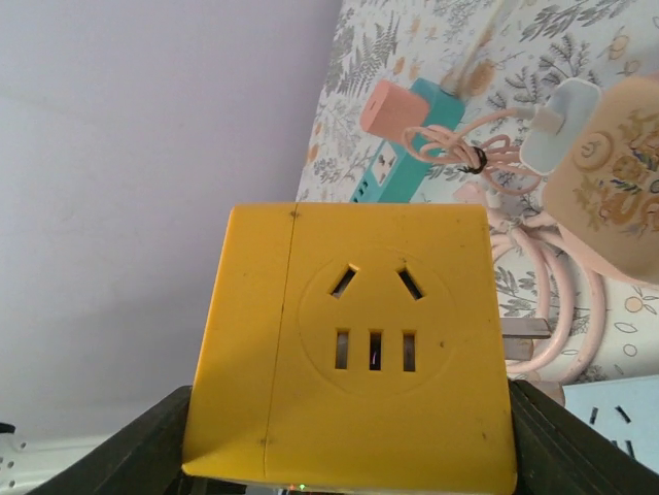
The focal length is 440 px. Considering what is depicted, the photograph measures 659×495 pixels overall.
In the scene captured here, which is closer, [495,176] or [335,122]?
[495,176]

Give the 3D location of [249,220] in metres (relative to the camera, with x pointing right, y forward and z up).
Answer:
(-0.018, 0.102, 0.006)

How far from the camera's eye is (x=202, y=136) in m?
0.71

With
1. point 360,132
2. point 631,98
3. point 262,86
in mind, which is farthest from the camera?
point 262,86

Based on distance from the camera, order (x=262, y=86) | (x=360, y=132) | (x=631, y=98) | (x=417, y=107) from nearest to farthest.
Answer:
1. (x=631, y=98)
2. (x=417, y=107)
3. (x=360, y=132)
4. (x=262, y=86)

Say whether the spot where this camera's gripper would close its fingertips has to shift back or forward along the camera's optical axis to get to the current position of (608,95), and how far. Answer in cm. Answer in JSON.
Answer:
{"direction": "forward", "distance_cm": 6.1}

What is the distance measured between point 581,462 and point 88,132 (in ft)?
2.38

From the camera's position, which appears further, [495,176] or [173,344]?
[173,344]

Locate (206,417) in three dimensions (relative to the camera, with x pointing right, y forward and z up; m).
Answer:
(-0.023, 0.083, -0.032)

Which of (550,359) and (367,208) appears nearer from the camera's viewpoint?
(367,208)

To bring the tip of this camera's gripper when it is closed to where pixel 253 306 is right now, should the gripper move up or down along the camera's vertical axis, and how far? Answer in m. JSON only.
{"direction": "up", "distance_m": 0.023}

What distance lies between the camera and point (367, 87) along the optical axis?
55.9cm

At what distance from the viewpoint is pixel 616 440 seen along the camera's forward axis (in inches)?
7.33

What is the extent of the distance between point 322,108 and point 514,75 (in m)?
0.41

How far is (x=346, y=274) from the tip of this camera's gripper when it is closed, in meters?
0.03

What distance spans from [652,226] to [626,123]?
0.04 metres

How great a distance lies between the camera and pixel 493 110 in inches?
13.32

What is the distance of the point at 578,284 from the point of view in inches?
9.60

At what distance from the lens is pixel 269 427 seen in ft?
0.27

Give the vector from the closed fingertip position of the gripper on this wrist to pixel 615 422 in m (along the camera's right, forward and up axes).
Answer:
(0.121, 0.093, -0.042)

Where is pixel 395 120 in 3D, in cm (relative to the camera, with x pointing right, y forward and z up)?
(5.5, 36.3, 10.5)

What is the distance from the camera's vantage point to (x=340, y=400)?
0.08 m

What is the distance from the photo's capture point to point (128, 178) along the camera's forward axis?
2.207 feet

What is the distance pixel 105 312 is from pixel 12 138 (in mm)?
274

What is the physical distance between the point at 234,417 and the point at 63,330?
27.71 inches

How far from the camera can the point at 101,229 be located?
669 millimetres
